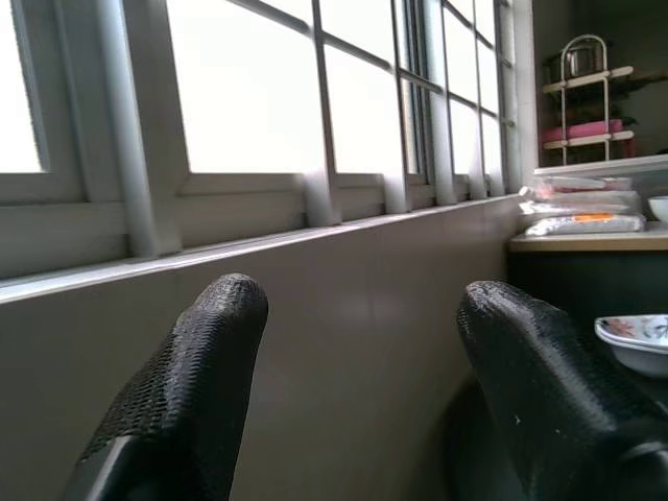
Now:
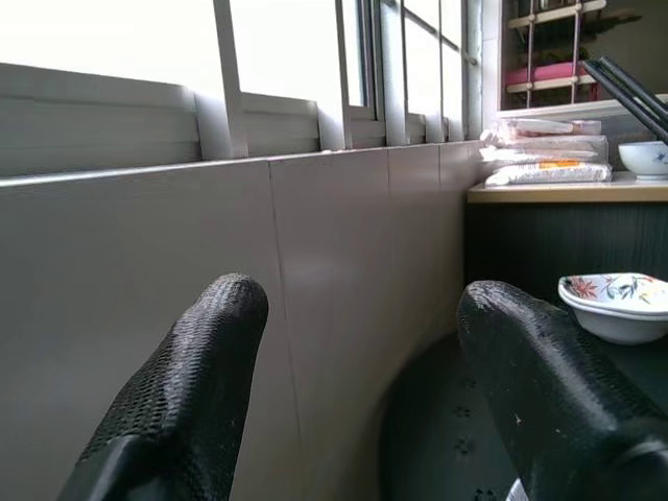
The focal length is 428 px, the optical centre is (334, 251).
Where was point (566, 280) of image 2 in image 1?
[602, 320]
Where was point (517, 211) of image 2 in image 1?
[556, 259]
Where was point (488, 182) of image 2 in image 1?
[529, 232]
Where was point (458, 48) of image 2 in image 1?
[496, 115]
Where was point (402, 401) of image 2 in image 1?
[459, 420]
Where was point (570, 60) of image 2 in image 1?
[602, 119]
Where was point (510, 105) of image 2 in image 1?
[548, 160]
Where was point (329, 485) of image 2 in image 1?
[401, 484]
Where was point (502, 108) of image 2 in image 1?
[540, 164]
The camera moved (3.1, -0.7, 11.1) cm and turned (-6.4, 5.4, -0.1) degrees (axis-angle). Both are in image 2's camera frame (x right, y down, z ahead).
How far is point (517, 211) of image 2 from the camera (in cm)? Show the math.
Same point in image 1: (556, 259)
Lens distortion: small
Without the rotation = (556, 259) rotated by (6.4, -5.4, 0.1) degrees = (508, 212)
Parallax in x = 508 − 517 = -9 px, too small to triangulate
Depth by eye ≈ 75.0 cm
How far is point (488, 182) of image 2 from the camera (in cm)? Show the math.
Same point in image 1: (529, 232)
Lens distortion: small
Without the rotation = (529, 232) rotated by (6.4, -5.4, 0.1) degrees = (484, 186)
Parallax in x = 484 − 488 = -4 px, too small to triangulate
Depth by eye ≈ 80.8 cm
